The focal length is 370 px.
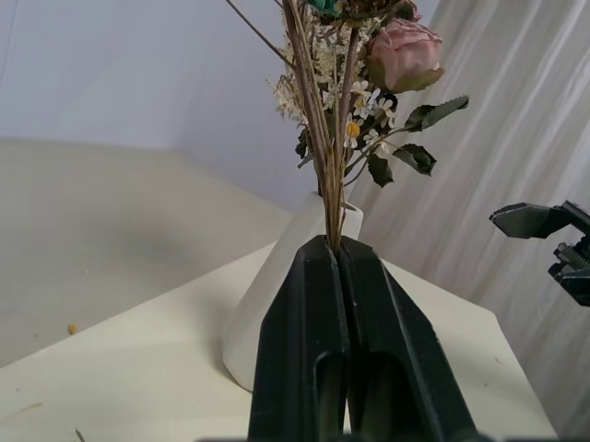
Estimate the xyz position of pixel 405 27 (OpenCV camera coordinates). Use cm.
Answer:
(5.9, -10.7, 19.6)

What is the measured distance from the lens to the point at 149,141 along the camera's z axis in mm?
810

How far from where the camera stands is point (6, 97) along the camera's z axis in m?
0.515

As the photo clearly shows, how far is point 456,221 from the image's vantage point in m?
1.365

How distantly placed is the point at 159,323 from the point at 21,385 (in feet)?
0.340

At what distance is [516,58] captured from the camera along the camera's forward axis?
1251mm

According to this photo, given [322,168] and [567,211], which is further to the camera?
[567,211]

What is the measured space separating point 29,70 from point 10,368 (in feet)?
1.650

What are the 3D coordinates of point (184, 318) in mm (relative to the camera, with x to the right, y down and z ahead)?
(-95, 81, 311)

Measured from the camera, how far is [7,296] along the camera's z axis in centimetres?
25.5

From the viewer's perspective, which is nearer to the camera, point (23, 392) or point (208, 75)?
point (23, 392)

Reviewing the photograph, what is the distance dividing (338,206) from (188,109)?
86.7cm

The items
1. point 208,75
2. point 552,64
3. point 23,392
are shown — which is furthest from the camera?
point 552,64

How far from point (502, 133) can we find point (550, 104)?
0.552 ft

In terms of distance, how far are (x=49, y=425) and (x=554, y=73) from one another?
5.124 feet

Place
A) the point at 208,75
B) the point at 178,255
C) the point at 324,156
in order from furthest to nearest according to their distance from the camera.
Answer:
the point at 208,75
the point at 178,255
the point at 324,156

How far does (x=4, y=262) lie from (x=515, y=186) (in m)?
1.431

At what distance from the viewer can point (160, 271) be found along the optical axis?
372 millimetres

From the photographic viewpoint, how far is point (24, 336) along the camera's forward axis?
0.228 meters

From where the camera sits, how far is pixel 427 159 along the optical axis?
21.4 cm

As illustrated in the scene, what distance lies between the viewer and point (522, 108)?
4.120 ft

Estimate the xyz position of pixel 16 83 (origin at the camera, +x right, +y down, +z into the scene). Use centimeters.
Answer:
(-40.5, -20.5, 51.8)

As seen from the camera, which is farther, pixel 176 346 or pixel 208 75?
pixel 208 75
